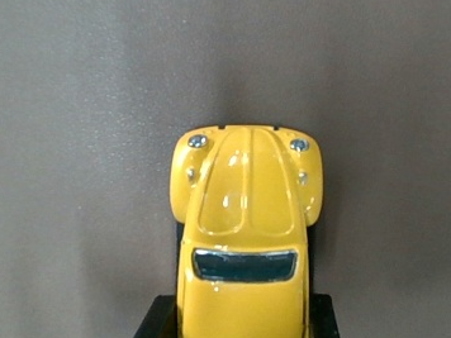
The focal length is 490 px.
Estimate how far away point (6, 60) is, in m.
0.157
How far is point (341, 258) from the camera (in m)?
0.169
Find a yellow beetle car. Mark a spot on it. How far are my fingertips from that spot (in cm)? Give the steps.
Where the fingertips would meet: pixel (241, 321), depth ≈ 16.4 cm
Yellow beetle car: pixel (245, 270), depth ≈ 13.7 cm
Forward = object depth − fingertip depth = 13.7 − 16.4 = -2.7 cm
Right of the fingertips ≈ 0.3 cm
Down from the fingertips ≈ -2.5 cm
Straight-line distance = √(forward² + right² + down²) = √((-2.7)² + 0.3² + (-2.5)²) = 3.7 cm
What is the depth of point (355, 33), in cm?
16.3
